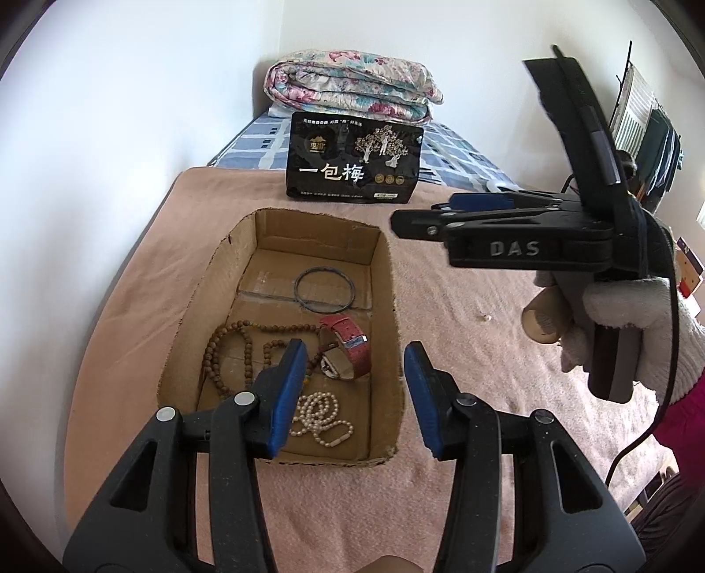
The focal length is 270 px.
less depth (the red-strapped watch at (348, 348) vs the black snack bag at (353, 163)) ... The red-strapped watch.
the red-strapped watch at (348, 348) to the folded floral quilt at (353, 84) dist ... 1.077 m.
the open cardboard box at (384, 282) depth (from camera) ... 0.283 m.
